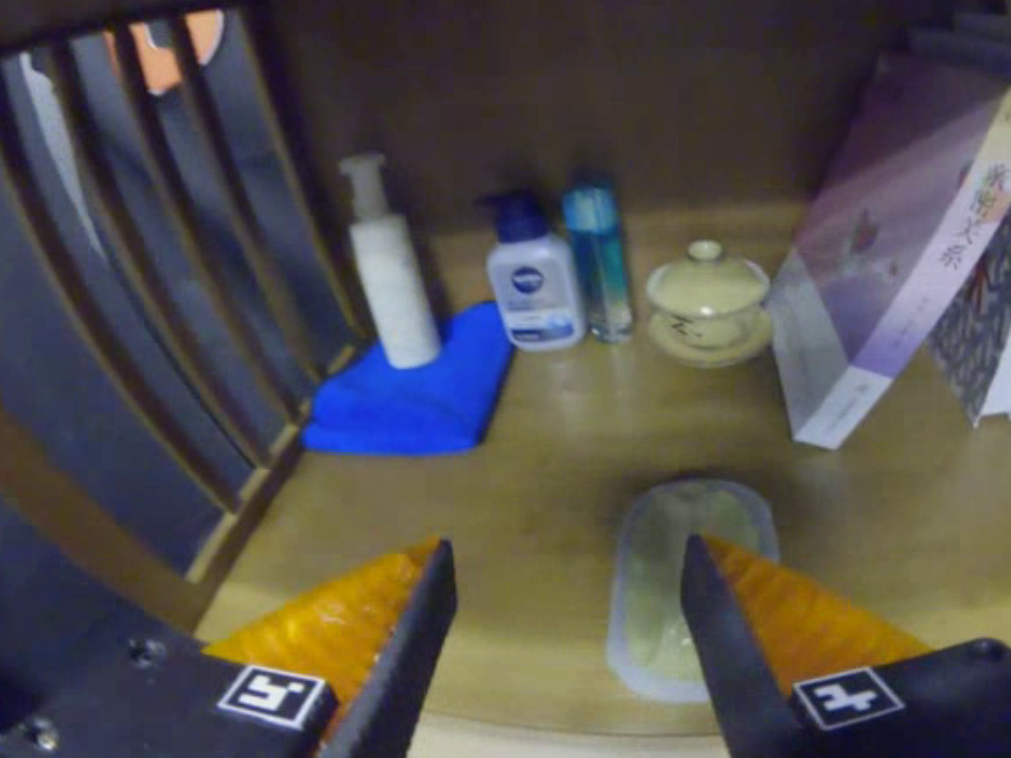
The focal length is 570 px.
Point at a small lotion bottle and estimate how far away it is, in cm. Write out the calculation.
Pixel: (535, 289)
Edges: (489, 284), (572, 261)
Apparent span = sqrt((572 - 489)**2 + (284 - 261)**2) = 86 px
Physical span ~ 6.1 cm
Depth = focal length * physical span / apparent span = 570 * 6.1 / 86 = 40.4 cm
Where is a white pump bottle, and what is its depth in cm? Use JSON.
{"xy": [391, 280], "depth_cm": 39.1}
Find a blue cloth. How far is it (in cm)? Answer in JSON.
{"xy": [417, 394], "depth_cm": 36.8}
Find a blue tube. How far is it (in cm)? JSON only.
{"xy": [596, 254], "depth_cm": 38.1}
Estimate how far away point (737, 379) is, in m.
0.365
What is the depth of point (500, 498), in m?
0.307
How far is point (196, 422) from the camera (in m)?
0.287
